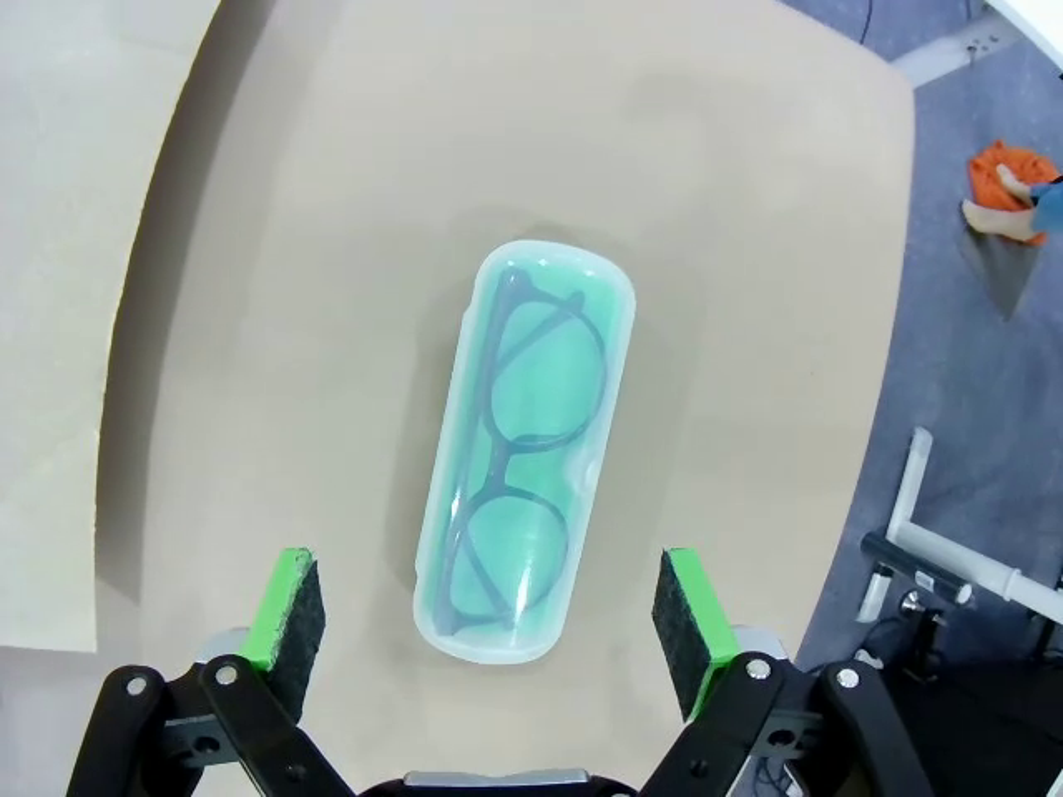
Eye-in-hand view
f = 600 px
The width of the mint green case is 2.4 in.
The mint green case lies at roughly 8.5 in from the camera.
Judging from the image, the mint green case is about 6.5 in long.
